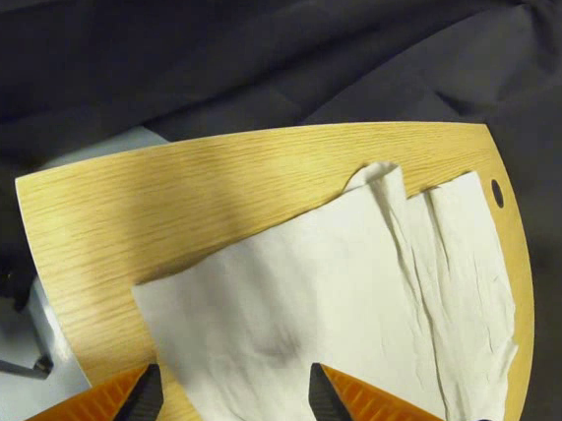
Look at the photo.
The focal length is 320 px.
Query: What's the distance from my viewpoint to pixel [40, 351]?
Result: 544 millimeters.
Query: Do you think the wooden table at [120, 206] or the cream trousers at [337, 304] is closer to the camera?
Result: The wooden table.
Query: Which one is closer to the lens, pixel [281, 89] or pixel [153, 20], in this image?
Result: Pixel [153, 20].
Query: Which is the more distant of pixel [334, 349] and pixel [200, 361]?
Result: Pixel [334, 349].
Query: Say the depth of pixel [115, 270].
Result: 141 millimeters.
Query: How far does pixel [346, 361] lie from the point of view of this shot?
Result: 212 millimeters.
